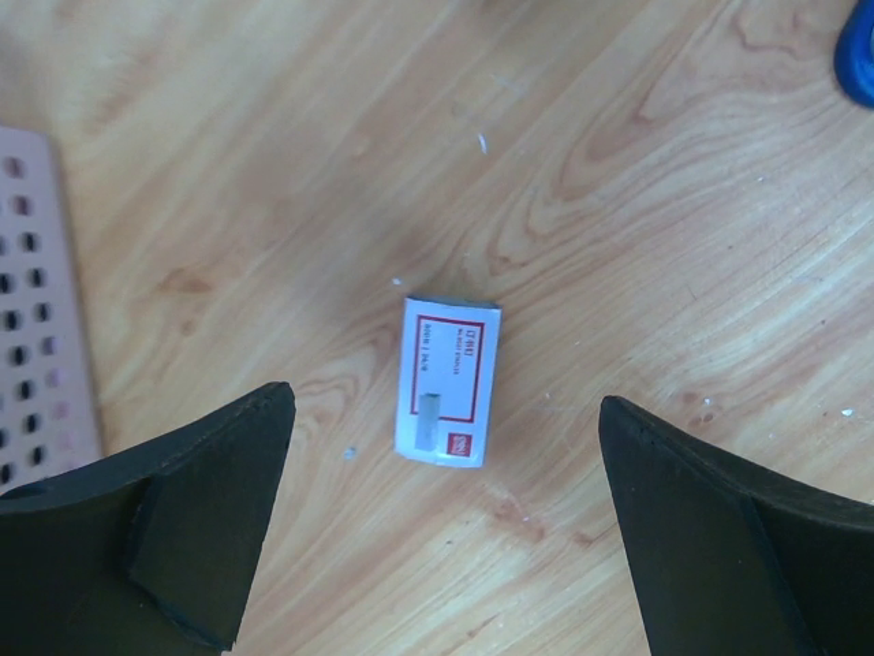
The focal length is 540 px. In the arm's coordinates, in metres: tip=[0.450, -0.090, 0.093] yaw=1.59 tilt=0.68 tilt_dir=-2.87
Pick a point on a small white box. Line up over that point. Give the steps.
Small white box: at (451, 334)
Where the gripper would land: (477, 347)
Gap right in the picture ~ -0.010 m
Gap up in the picture ~ 0.004 m
Picture right, in the arm's axes = (cos(yaw), sin(yaw)) = (cos(1.59), sin(1.59)) = (-0.019, 1.000)
Picture up, in the arm's axes = (-sin(yaw), cos(yaw)) = (-1.000, -0.019)
Move = gap right * picture right + gap up * picture up = -0.010 * (-0.019, 1.000) + 0.004 * (-1.000, -0.019) = (-0.004, -0.010) m
New position = tip + move = (0.450, -0.090) + (-0.004, -0.010) = (0.446, -0.100) m
Distance to move = sqrt((-0.004)**2 + (-0.010)**2) = 0.011 m
Lined up before moving (within 0.02 m)? 0.011 < 0.02, so yes
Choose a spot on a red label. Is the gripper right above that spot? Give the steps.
Red label: at (459, 440)
Where the gripper would land: (477, 347)
Gap right in the picture ~ -0.006 m
Gap up in the picture ~ -0.041 m
Picture right, in the arm's axes = (cos(yaw), sin(yaw)) = (cos(1.59), sin(1.59)) = (-0.019, 1.000)
Picture up, in the arm's axes = (-sin(yaw), cos(yaw)) = (-1.000, -0.019)
Move = gap right * picture right + gap up * picture up = -0.006 * (-0.019, 1.000) + (-0.041) * (-1.000, -0.019) = (0.041, -0.005) m
New position = tip + move = (0.450, -0.090) + (0.041, -0.005) = (0.491, -0.095) m
Distance to move = sqrt(0.041**2 + (-0.005)**2) = 0.041 m
Lined up (within 0.02 m)? 0.041 >= 0.02, so no
